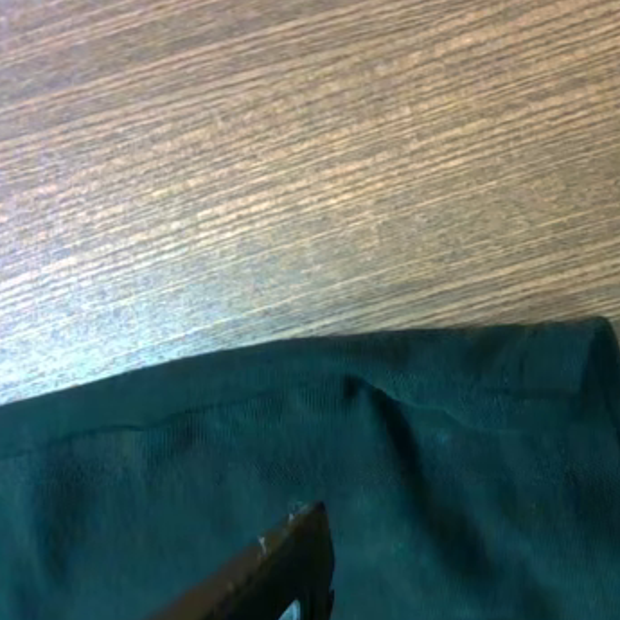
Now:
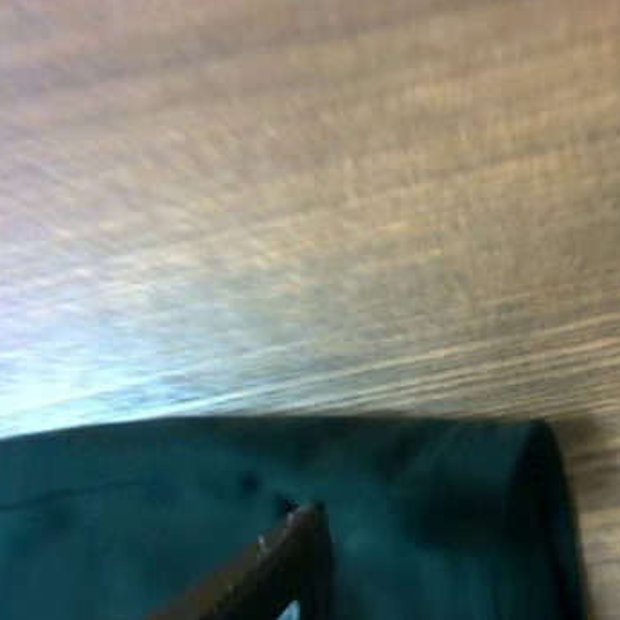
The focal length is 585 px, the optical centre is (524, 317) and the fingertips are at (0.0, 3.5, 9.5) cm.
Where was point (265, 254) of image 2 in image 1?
[338, 196]
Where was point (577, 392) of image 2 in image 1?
out of view
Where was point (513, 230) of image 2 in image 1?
[561, 158]
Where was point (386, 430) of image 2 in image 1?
[468, 336]
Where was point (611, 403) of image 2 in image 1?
out of view
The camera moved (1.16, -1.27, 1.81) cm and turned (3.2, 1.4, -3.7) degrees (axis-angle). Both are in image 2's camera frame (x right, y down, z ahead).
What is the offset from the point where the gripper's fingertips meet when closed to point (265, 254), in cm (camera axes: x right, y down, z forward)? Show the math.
Match in image 1: (338, 196)
Lens distortion: small
Corrected for the turn = (338, 196) rotated by (-3.2, -1.4, 3.7) degrees = (331, 217)
Parallax in x = 331 - 265 = 66 px
Pixels from centre = 331 - 524 = -193 px
Depth = (focal length × move right - pixels from centre × move ahead) / parallax = (585 × 1.16 - (-193) × 1.81) / 66 = (678.6 - (-349.33)) / 66 = 1027.93 / 66 = 15.6 cm
Right of the camera = (x - centre x) × depth / focal length = (265 - 524) × 15.6 / 585 = -6.9 cm
Down from the camera = (y - centre y) × depth / focal length = (254 - 317) × 15.6 / 585 = -1.7 cm
From the fingertips = (right, down, depth) - fingertips = (-6.9, -1.7, 15.6) - (0.0, 3.5, 9.5) = (-6.9, -5.2, 6.1) cm
If I closed now, would that point be between the fingertips? no
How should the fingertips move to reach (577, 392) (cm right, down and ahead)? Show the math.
Match in image 1: out of view, so can't triangulate
Estimated depth ≈ 13.4 cm
Right of the camera = (x - centre x) × depth / focal length = (577 - 524) × 13.4 / 585 = 1.2 cm
Down from the camera = (y - centre y) × depth / focal length = (392 - 317) × 13.4 / 585 = 1.7 cm
From the fingertips = (right, down, depth) - fingertips = (1.2, 1.7, 13.4) - (0.0, 3.5, 9.5) = (1.2, -1.8, 3.9) cm
If I closed now, would that point be between the fingertips? no
